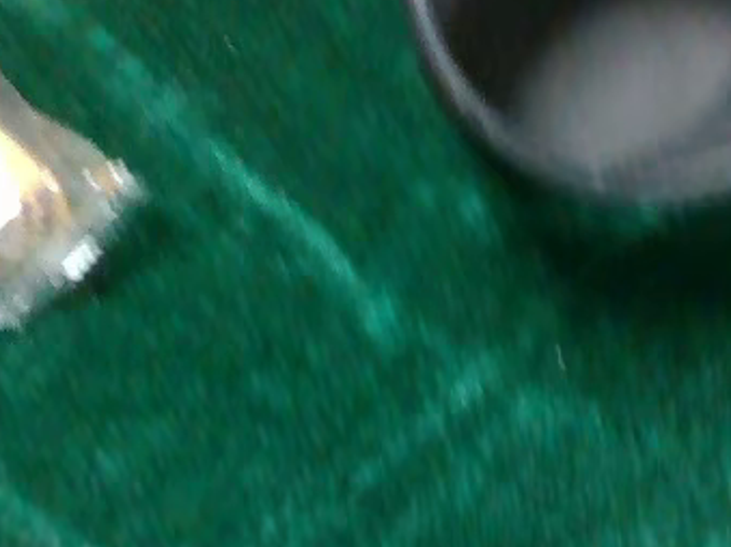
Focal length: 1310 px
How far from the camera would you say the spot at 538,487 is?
33.3 cm
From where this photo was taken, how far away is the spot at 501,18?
32.0 cm
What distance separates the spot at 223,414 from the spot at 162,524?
3.3 cm
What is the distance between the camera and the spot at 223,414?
33.3 cm
